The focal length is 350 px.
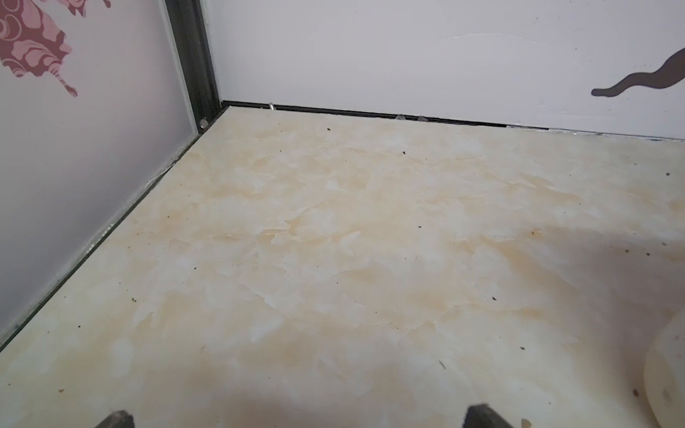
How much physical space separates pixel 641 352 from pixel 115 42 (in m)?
0.47

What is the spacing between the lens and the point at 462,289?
0.24 metres

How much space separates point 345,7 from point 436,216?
0.836 feet

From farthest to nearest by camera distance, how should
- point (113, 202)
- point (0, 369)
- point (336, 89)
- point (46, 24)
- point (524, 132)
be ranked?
point (336, 89)
point (524, 132)
point (113, 202)
point (46, 24)
point (0, 369)

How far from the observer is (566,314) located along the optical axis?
233 mm

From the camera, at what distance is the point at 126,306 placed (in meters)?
0.21

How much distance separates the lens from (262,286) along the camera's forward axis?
0.23 meters

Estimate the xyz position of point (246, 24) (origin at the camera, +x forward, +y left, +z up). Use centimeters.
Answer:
(43.0, 12.2, 21.9)

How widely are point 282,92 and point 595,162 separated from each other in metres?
0.35

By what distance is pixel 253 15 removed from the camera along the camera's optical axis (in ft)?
1.39

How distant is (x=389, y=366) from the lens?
0.20m

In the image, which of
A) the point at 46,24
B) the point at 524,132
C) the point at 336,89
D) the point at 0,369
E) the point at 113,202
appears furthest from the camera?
the point at 336,89

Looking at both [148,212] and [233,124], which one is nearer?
[148,212]

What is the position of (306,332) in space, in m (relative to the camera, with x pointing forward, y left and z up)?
(0.210, 0.023, -0.069)

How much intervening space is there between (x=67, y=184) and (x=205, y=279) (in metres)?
0.17

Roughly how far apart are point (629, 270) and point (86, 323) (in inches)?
14.46

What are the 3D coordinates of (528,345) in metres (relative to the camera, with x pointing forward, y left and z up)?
(0.214, -0.107, -0.072)

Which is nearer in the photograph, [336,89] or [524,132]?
[524,132]

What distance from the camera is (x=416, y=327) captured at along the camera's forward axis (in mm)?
218

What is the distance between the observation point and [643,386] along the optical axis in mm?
201

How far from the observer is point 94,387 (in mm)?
173

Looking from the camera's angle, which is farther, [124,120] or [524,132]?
[524,132]

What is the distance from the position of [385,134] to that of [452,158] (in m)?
0.08
